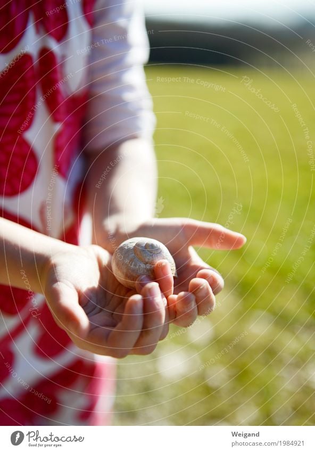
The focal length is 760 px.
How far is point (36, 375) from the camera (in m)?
0.53
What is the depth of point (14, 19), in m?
0.50
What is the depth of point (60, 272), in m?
0.43
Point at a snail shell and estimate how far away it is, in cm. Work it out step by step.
Location: (139, 260)
Edges: (112, 269), (167, 249)
Span in pixels = √((167 - 112)² + (269 - 249)²) = 59 px
True span ≈ 3.7 cm
Depth = focal length × true span / span in pixels = 760 × 3.7 / 59 = 47.7 cm
